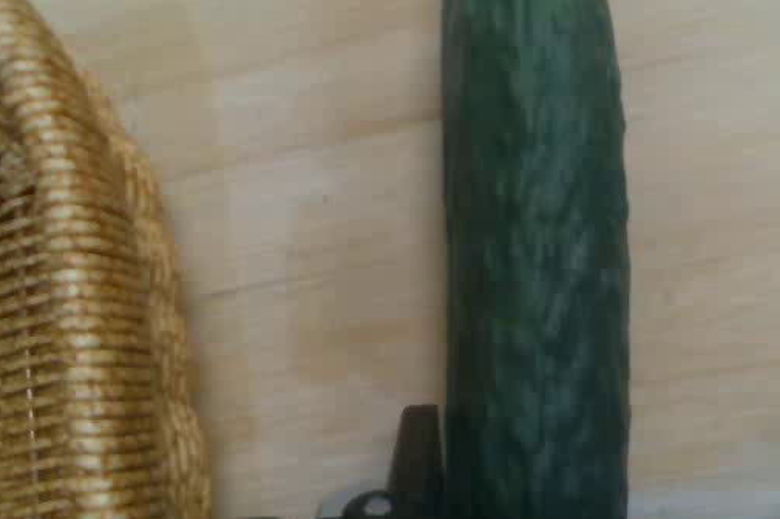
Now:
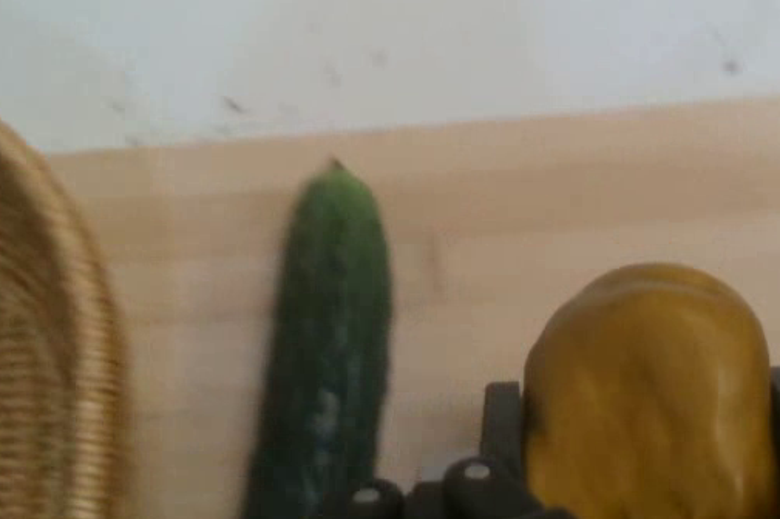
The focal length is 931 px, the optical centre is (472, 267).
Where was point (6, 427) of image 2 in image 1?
[39, 331]
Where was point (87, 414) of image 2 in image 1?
[70, 289]
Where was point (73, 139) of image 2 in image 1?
out of view
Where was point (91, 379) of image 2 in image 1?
[66, 234]
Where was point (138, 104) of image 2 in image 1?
out of view
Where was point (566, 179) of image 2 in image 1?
out of view
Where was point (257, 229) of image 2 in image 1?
[313, 15]
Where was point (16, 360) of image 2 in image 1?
[36, 244]
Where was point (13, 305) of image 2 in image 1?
[19, 172]
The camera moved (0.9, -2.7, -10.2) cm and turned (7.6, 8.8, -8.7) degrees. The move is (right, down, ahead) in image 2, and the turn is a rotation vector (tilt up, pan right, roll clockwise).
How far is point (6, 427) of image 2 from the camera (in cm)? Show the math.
Match in image 1: (39, 331)
Lens distortion: small
Without the rotation = (39, 331) rotated by (-7.6, -8.8, 8.7) degrees = (-173, 383)
Shift in x = -173 - 6 = -179 px
Pixels from centre = -173 - 472 = -645 px
Depth = (focal length * move right - pixels from centre * move ahead) / shift = (931 * 0.9 - (-645) * (-10.2)) / (-179) = (837.9 - 6579) / (-179) = -5741.1 / (-179) = 32.1 cm
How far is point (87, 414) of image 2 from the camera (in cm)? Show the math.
Match in image 1: (70, 289)
Lens distortion: small
Without the rotation = (70, 289) rotated by (-7.6, -8.8, 8.7) degrees = (-125, 342)
Shift in x = -125 - 87 = -212 px
Pixels from centre = -125 - 472 = -597 px
Depth = (focal length * move right - pixels from centre * move ahead) / shift = (931 * 0.9 - (-597) * (-10.2)) / (-212) = (837.9 - 6089.4) / (-212) = -5251.5 / (-212) = 24.8 cm
